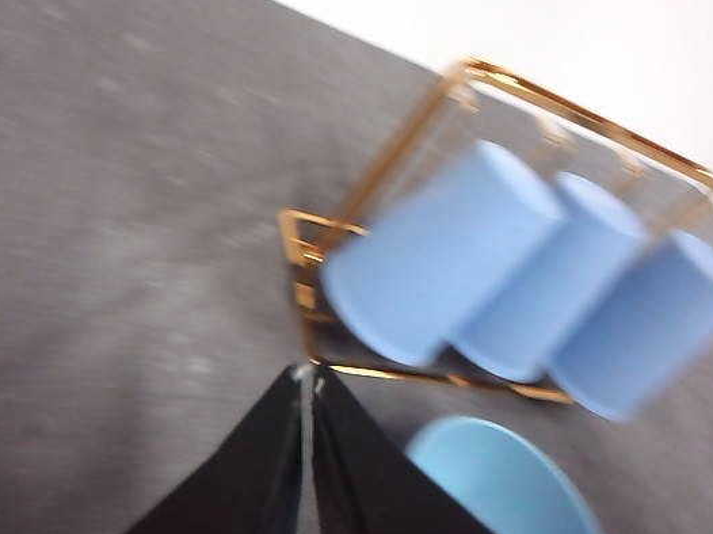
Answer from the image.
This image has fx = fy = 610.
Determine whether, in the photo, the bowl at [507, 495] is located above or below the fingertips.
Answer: below
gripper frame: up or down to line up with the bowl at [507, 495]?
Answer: down
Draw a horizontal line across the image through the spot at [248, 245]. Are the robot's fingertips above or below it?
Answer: below
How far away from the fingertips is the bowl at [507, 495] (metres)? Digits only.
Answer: 0.251
